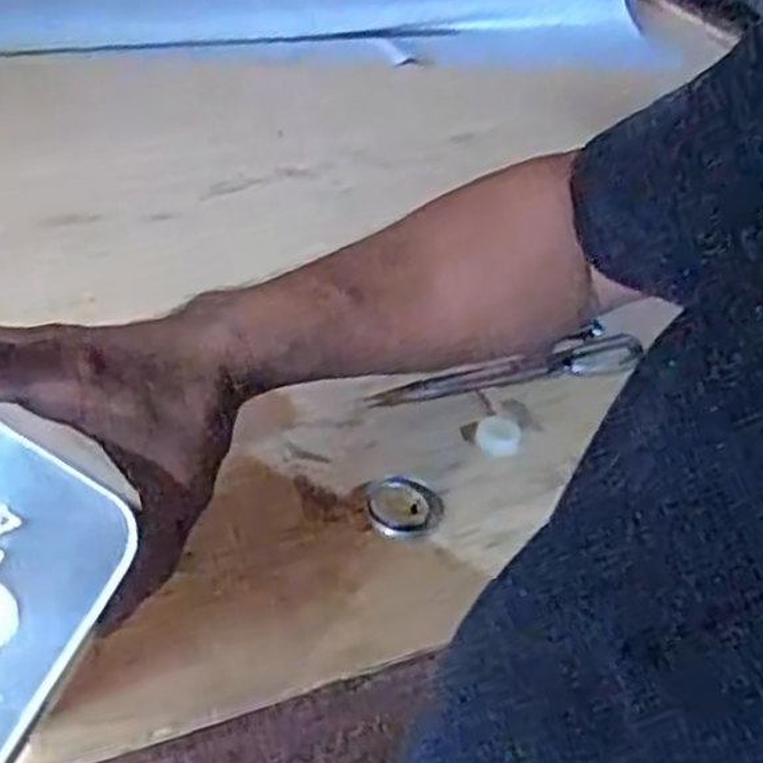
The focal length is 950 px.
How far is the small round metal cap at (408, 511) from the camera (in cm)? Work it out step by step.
Edge pixels: (365, 507), (443, 507)
True span ≈ 5.5 cm
Span in pixels = 443 - 365 = 78 px
Depth = focal length × true span / span in pixels = 950 × 5.5 / 78 = 67.0 cm
